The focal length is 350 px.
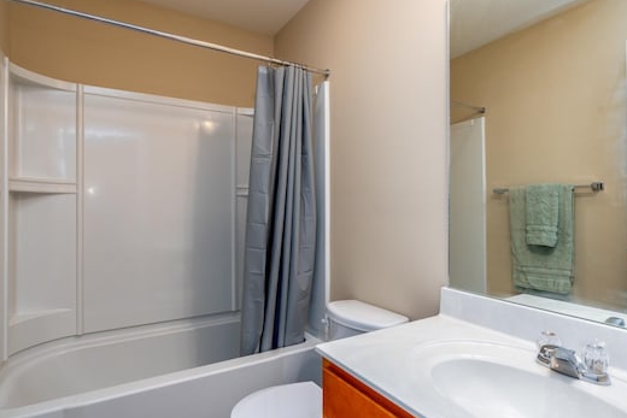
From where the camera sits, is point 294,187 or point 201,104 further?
point 201,104

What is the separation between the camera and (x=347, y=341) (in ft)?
3.34

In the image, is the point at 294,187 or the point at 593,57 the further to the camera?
the point at 294,187

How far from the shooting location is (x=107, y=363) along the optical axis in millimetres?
2046

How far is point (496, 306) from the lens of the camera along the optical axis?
1.11 metres

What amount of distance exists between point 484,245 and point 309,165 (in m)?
0.97

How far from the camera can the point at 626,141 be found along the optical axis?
0.88 meters

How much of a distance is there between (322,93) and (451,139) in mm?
941

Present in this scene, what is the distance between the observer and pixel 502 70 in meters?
1.17

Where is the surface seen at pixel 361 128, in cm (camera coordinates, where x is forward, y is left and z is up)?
(178, -24, 41)

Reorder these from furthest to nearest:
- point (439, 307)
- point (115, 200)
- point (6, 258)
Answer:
point (115, 200), point (6, 258), point (439, 307)

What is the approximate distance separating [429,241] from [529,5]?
862 mm

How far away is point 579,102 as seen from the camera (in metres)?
0.97

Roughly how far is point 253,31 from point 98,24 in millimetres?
1032

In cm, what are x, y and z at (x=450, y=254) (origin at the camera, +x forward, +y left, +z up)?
(131, -51, -17)

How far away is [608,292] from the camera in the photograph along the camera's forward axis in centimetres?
93

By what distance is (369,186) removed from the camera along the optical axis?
67.5 inches

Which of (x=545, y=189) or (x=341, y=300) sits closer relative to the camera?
(x=545, y=189)

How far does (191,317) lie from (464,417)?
2.00 metres

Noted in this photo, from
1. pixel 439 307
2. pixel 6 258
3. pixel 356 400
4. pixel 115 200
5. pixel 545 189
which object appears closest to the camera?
pixel 356 400

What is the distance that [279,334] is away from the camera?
1845 millimetres

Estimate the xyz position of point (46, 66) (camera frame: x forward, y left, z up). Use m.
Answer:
(2.08, 1.57, 0.84)

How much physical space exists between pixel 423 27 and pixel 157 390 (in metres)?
1.82
